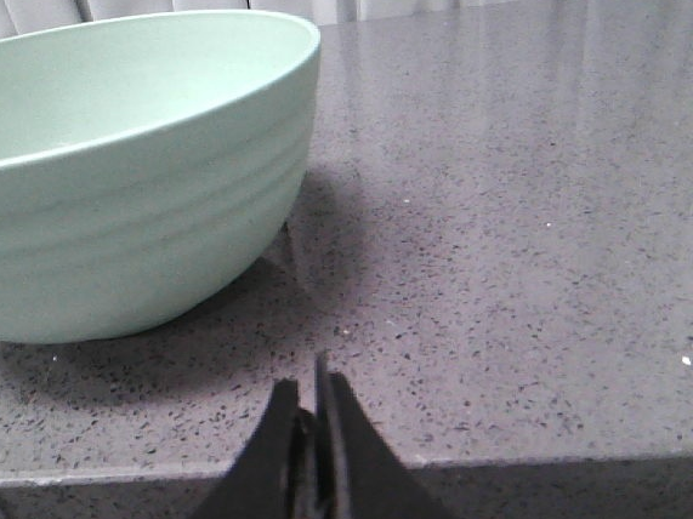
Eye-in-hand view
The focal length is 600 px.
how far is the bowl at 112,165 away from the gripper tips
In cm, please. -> About 8.5 cm.
